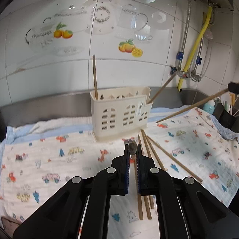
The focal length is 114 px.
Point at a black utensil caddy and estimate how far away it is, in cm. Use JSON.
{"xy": [228, 116], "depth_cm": 46.1}
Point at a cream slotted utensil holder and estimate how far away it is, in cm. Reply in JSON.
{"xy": [121, 114], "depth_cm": 30.8}
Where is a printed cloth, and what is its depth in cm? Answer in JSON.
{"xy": [58, 162], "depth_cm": 24.0}
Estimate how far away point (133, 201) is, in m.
0.201
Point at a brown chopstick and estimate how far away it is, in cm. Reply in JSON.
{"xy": [139, 203], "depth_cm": 19.9}
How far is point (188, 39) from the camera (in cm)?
41.7
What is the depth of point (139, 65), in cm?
41.4
